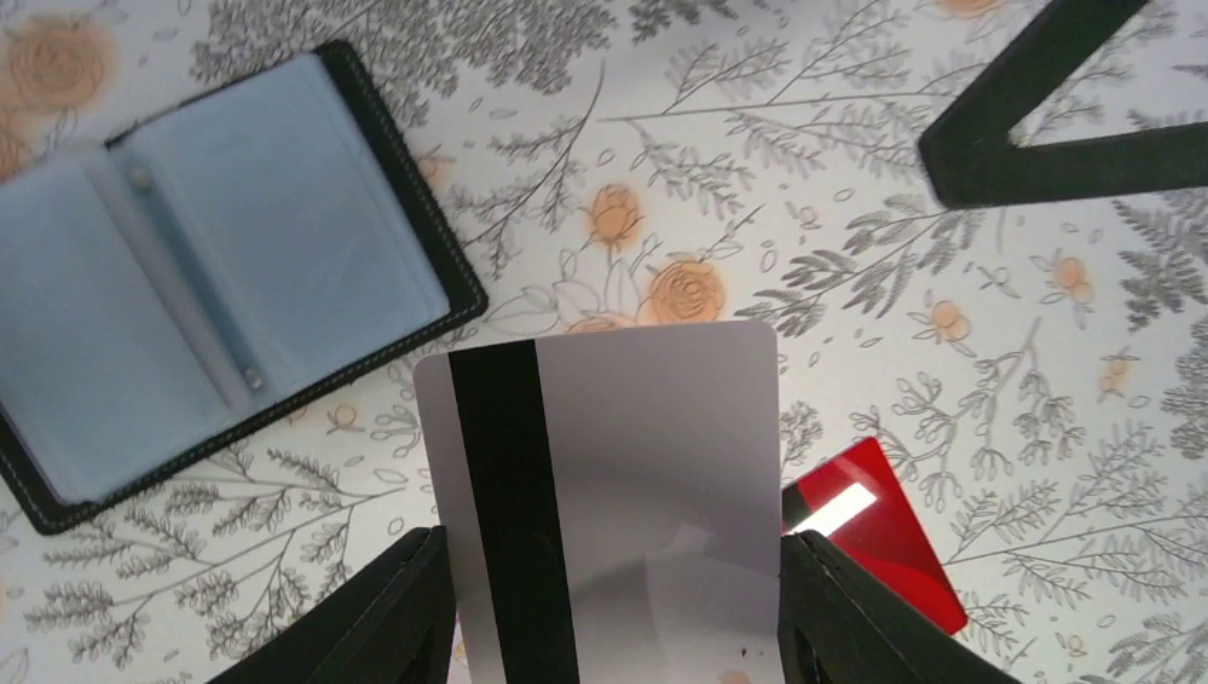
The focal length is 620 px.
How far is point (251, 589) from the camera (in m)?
0.204
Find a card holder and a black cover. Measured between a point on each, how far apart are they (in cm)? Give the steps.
Card holder: pixel (232, 260), depth ~ 19.5 cm
Black cover: pixel (51, 516), depth ~ 19.1 cm
Gap across the image ~ 9.7 cm
Depth gap = 19.5 - 19.1 = 0.4 cm
Total distance = sqrt(gap across the image**2 + depth gap**2) = sqrt(9.7**2 + 0.4**2) = 9.7 cm
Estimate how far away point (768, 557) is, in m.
0.095
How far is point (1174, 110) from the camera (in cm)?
25.2
